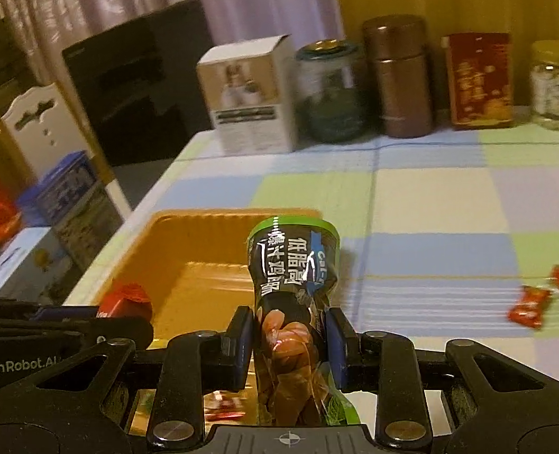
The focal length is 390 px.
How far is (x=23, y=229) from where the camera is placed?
881 mm

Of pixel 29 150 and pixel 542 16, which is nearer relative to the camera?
pixel 542 16

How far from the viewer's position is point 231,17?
4.726 feet

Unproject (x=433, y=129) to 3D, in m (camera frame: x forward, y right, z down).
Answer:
(0.626, 0.263, -0.166)

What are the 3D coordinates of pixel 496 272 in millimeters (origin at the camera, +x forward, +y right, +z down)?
(365, 225, 48)

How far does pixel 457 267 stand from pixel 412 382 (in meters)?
0.355

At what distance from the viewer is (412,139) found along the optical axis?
2.036 feet

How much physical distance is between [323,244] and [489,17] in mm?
630

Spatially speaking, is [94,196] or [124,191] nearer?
[94,196]

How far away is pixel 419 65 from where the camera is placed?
554 mm

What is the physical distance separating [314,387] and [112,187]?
3.730 ft

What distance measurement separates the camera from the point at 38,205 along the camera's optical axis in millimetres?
812

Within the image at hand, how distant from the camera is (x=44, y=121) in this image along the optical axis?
1289mm

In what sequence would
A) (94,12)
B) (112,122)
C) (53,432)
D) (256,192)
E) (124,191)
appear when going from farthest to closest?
(94,12) > (124,191) > (112,122) > (256,192) > (53,432)

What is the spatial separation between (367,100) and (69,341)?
0.606 metres

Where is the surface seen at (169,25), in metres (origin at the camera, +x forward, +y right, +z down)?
(0.833, -0.266, -0.482)

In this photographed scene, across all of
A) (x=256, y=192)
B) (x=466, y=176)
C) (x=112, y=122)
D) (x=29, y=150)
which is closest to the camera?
(x=466, y=176)

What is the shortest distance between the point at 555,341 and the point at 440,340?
0.111 metres

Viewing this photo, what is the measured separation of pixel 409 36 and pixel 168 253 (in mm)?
469

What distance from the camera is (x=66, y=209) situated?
2.930 feet

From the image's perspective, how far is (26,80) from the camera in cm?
184.5

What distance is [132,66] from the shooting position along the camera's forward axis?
84.7 cm
